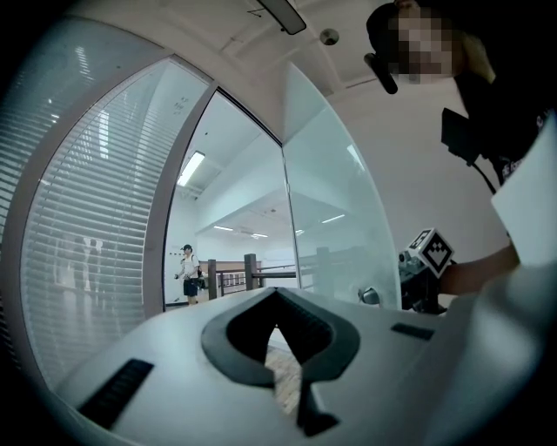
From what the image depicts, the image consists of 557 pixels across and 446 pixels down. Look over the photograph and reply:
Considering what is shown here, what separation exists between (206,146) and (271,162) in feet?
5.397

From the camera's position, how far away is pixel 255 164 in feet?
7.696

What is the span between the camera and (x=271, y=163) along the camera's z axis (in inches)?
82.35

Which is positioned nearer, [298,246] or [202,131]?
[298,246]

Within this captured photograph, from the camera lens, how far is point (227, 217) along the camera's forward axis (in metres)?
2.629

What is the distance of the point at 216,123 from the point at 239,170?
1076mm

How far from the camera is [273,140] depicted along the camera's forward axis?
1225 millimetres

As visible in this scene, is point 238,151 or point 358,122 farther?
point 238,151

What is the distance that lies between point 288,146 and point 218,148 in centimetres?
217.2

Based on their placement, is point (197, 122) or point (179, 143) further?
point (197, 122)

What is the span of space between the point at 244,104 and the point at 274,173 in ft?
3.871

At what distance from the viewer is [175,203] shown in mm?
3131

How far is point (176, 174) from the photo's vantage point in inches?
15.22

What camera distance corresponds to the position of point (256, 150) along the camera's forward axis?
2.443m

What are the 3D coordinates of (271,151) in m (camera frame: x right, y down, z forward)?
(-0.122, -1.291, 2.179)

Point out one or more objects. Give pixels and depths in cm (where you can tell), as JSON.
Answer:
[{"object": "railing", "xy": [253, 277], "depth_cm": 190.2}, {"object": "person", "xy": [188, 270]}, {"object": "door", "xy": [331, 218]}, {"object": "small metal knob", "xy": [370, 296]}]

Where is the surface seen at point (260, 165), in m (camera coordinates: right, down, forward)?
(-0.311, -1.031, 2.246)

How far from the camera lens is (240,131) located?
2.335 m
